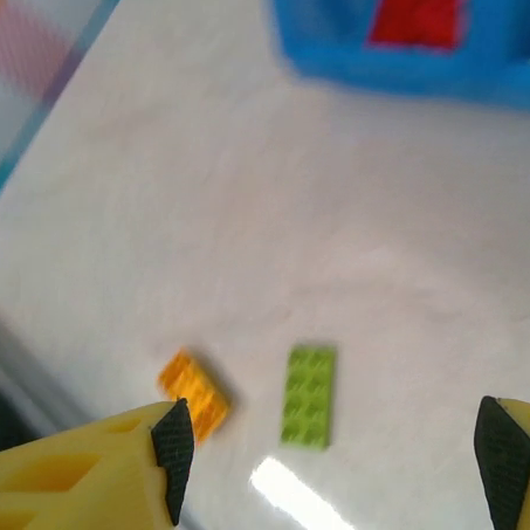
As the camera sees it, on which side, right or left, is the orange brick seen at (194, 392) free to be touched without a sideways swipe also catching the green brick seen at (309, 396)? left
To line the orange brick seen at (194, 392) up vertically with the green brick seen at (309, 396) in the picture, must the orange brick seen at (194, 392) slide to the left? no
